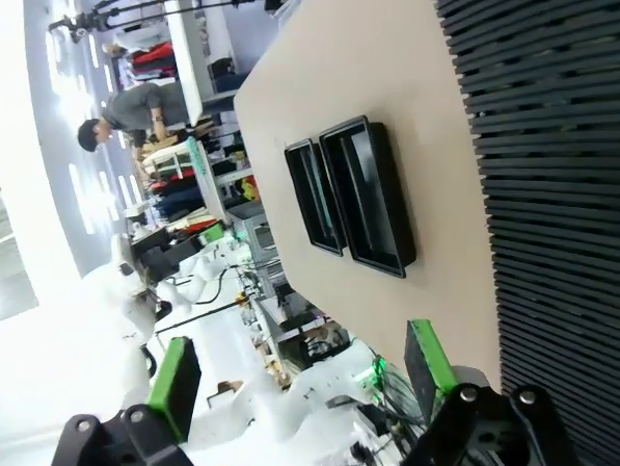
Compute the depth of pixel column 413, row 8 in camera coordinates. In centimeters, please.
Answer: 29.4
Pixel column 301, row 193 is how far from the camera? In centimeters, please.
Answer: 67.7
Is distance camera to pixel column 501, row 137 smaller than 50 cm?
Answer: Yes
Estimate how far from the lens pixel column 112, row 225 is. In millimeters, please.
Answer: 5574
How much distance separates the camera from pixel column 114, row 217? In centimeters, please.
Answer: 584.9
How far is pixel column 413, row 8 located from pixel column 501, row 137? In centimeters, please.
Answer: 15.3
